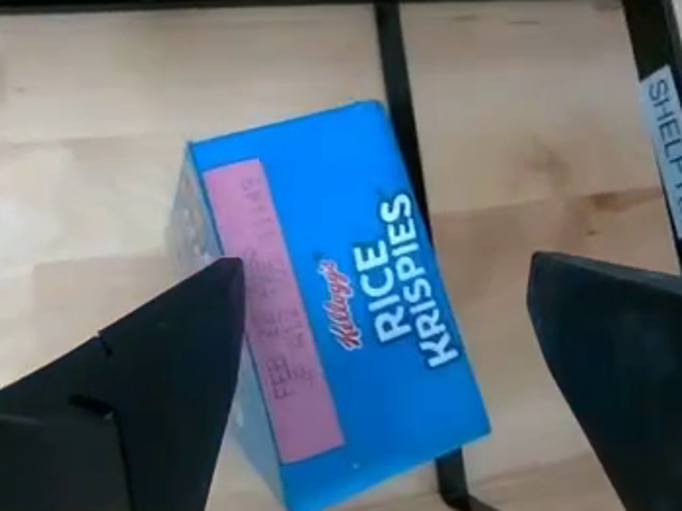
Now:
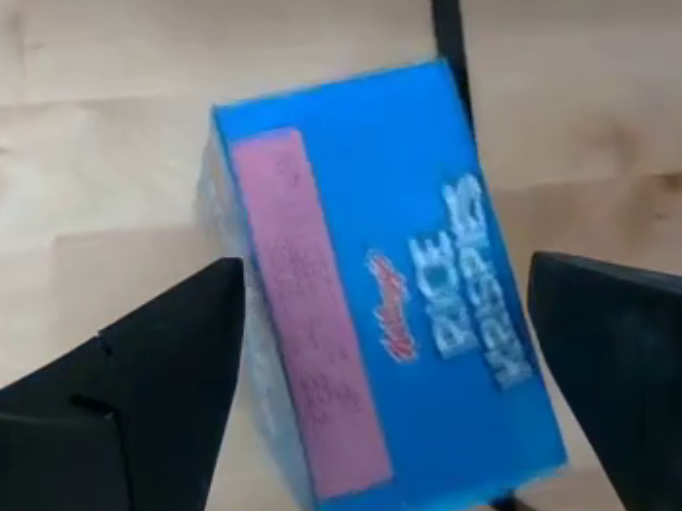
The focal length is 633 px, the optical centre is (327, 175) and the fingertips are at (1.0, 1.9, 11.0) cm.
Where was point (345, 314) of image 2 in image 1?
[301, 310]
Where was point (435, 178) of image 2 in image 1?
[374, 197]
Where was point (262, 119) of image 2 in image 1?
[231, 153]
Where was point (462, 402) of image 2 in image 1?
[399, 380]
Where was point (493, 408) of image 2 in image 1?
[425, 385]
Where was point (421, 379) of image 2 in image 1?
[366, 361]
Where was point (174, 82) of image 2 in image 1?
[146, 122]
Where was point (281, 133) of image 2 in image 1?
[248, 164]
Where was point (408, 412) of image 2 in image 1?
[355, 389]
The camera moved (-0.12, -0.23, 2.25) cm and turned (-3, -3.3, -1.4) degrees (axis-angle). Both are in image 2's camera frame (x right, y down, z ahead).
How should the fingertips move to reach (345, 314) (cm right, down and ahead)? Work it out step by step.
Match in image 1: (301, 310)
Lens distortion: small
Corrected for the turn = (301, 310) rotated by (3, 3.3, 1.4) degrees = (335, 275)
Parallax in y = 275 − 314 = -39 px
Pixels from centre = 275 − 175 = 100 px
Depth = (focal length × move down − pixels from centre × move ahead) ÷ parallax = (633 × (-0.23) − 100 × 2.25) ÷ (-39) = (-145.59 − 225) ÷ (-39) = -370.59 ÷ (-39) = 9.5 cm
Right of the camera = (x − centre x) × depth ÷ focal length = (345 − 327) × 9.5 ÷ 633 = 0.3 cm
Down from the camera = (y − centre y) × depth ÷ focal length = (314 − 175) × 9.5 ÷ 633 = 2.1 cm
Offset = (right, down, depth) − fingertips = (0.3, 2.1, 9.5) − (1.0, 1.9, 11.0) = (-0.7, 0.2, -1.5) cm
Would closing now pinch that exact spot? yes
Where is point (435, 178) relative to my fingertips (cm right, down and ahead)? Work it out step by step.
Match in image 1: (374, 197)
Lens distortion: small
Corrected for the turn = (374, 197) rotated by (3, 3.3, 1.4) degrees = (411, 165)
Parallax in x = 411 − 435 = -24 px
Pixels from centre = 411 − 327 = 84 px
Depth = (focal length × move right − pixels from centre × move ahead) ÷ parallax = (633 × (-0.12) − 84 × 2.25) ÷ (-24) = (-75.96 − 189) ÷ (-24) = -264.96 ÷ (-24) = 11.0 cm
Right of the camera = (x − centre x) × depth ÷ focal length = (435 − 327) × 11.0 ÷ 633 = 1.9 cm
Down from the camera = (y − centre y) × depth ÷ focal length = (178 − 175) × 11.0 ÷ 633 = 0.1 cm
Offset = (right, down, depth) − fingertips = (1.9, 0.1, 11.0) − (1.0, 1.9, 11.0) = (0.9, -1.8, 0.0) cm
Would closing now pinch that exact spot? maybe
